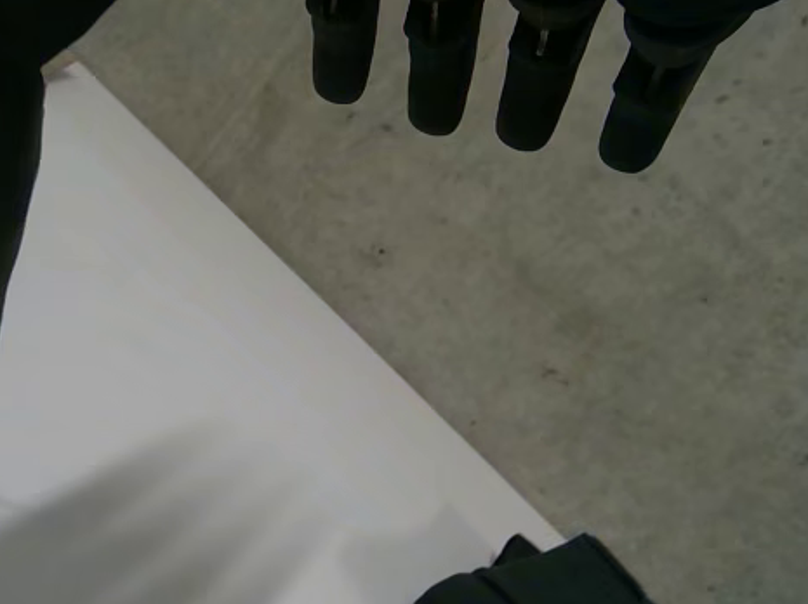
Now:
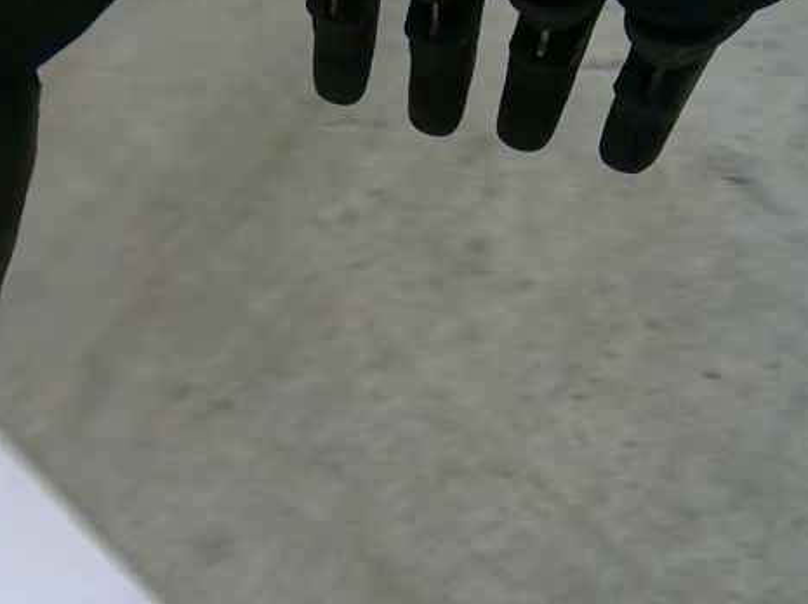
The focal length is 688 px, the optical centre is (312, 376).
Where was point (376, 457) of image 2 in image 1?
[522, 168]
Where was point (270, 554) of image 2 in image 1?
[424, 260]
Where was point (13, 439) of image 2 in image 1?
[199, 173]
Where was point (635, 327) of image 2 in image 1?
[785, 25]
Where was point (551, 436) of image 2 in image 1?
[689, 139]
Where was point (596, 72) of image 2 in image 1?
out of view
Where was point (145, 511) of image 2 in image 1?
[315, 228]
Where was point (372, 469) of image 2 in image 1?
[519, 179]
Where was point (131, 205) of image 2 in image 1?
out of view
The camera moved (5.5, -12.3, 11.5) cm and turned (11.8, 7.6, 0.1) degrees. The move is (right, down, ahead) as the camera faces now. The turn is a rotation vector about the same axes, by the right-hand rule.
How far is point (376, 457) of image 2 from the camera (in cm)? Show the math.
Match in image 1: (522, 168)
Lens distortion: small
Without the rotation = (522, 168) rotated by (-11.8, -7.6, -0.1) degrees = (419, 319)
Disparity in y = 319 - 457 = -138 px
Pixels from centre = 319 - 376 = -57 px
Depth = (focal length * move down - pixels from centre * move ahead) / disparity = (688 * (-12.3) - (-57) * 11.5) / (-138) = (-8462.4 - (-655.5)) / (-138) = -7806.9 / (-138) = 56.6 cm
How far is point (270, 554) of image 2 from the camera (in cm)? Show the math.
Match in image 1: (424, 260)
Lens distortion: small
Without the rotation = (424, 260) rotated by (-11.8, -7.6, -0.1) degrees = (331, 403)
Disparity in y = 403 - 554 = -151 px
Pixels from centre = 403 - 376 = 27 px
Depth = (focal length * move down - pixels from centre * move ahead) / disparity = (688 * (-12.3) - 27 * 11.5) / (-151) = (-8462.4 - 310.5) / (-151) = -8772.9 / (-151) = 58.1 cm
